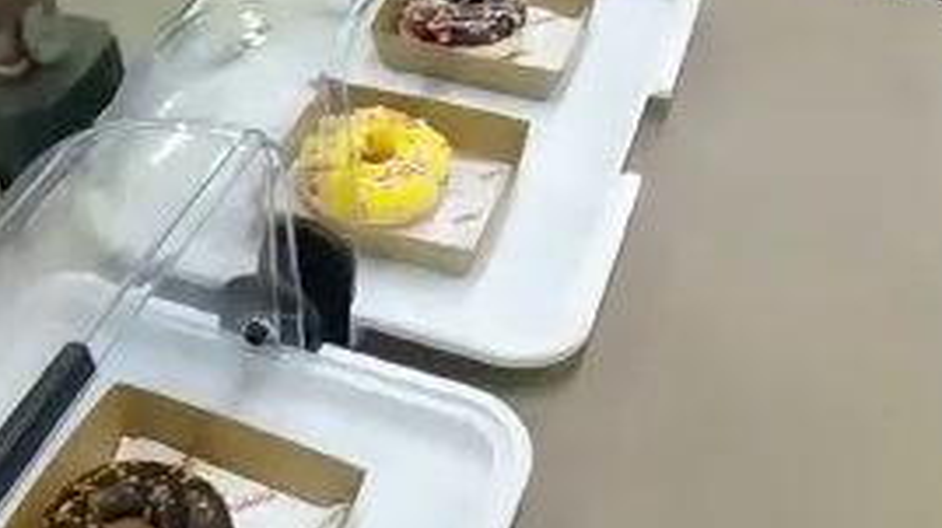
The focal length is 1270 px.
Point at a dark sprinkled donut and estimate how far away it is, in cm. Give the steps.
Pixel: (456, 8)
Opposite edges: (400, 8), (527, 8)
Apparent size = 527 - 400 = 127 px
Actual size ≈ 9.0 cm
Depth = focal length · actual size / apparent size = 1270 · 9.0 / 127 = 90.0 cm
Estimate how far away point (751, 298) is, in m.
0.732
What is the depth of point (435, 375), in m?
0.655
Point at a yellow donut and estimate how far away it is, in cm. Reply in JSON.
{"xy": [372, 166], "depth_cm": 78.1}
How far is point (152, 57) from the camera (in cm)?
61.6
